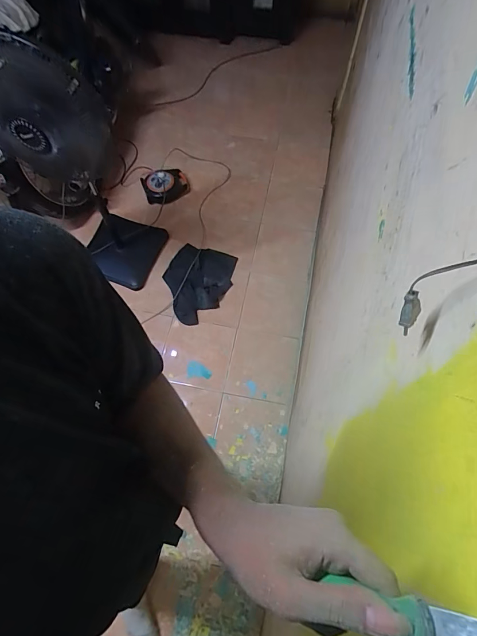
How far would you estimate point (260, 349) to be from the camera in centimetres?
155.6

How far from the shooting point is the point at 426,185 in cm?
50.8

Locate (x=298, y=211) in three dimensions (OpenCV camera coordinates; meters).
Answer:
(0.307, -0.539, 1.852)

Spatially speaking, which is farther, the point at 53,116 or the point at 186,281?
the point at 186,281

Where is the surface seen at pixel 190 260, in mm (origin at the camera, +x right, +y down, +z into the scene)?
(-231, -272, 1744)

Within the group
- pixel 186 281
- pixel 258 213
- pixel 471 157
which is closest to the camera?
pixel 471 157

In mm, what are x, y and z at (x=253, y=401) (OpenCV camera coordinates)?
(60, 342, 1499)

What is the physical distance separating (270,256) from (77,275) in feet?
5.131

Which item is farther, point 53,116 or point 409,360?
point 53,116

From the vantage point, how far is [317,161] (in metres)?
1.929

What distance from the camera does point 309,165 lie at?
1930 mm

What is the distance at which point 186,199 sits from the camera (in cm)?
185.2

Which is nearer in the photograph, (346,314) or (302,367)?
(346,314)

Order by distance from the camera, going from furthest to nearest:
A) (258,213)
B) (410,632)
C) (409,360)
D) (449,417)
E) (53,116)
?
1. (258,213)
2. (53,116)
3. (409,360)
4. (449,417)
5. (410,632)

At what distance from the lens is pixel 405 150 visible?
632 millimetres

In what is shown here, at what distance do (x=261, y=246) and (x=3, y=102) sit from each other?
112.9cm

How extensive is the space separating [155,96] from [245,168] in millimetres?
610

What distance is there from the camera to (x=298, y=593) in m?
0.226

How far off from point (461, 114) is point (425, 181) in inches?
3.73

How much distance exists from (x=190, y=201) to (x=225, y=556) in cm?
177.7

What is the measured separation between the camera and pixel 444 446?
0.342m

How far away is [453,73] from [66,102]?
85.3 centimetres

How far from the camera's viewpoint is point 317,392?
1.247 metres
